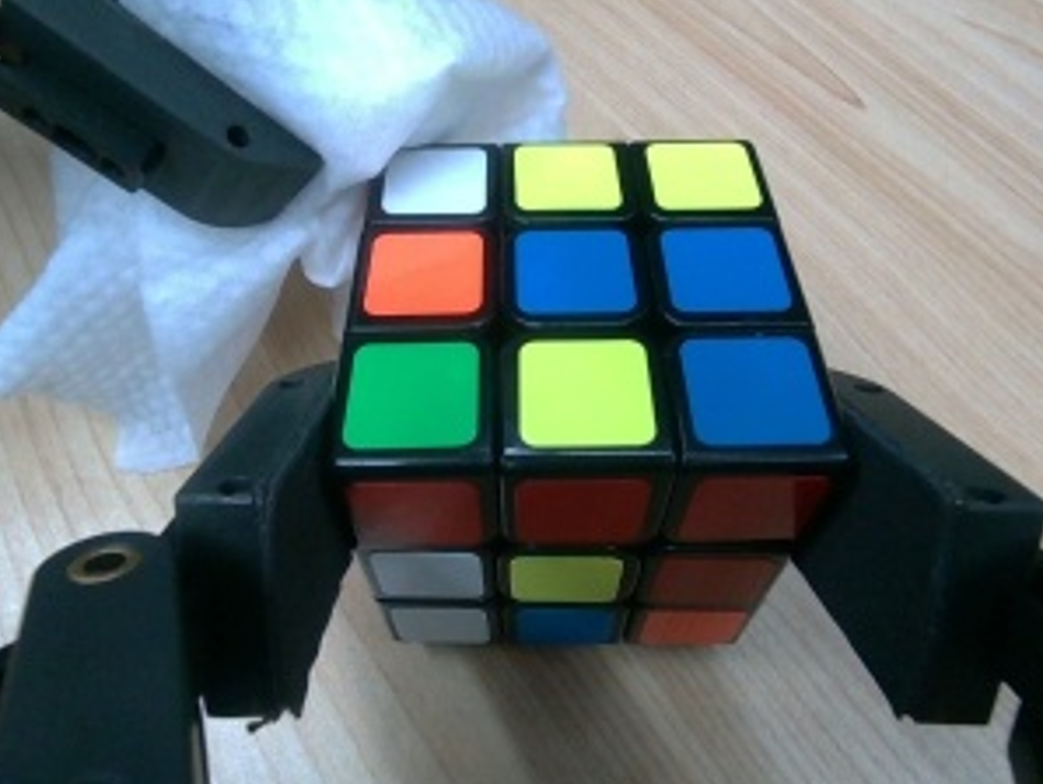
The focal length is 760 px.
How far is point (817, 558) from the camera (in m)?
0.08
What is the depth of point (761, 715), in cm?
12.3
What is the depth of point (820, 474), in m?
0.07
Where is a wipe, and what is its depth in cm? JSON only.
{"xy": [176, 299], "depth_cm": 11.5}
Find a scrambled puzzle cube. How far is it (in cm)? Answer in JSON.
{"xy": [575, 341], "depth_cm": 7.7}
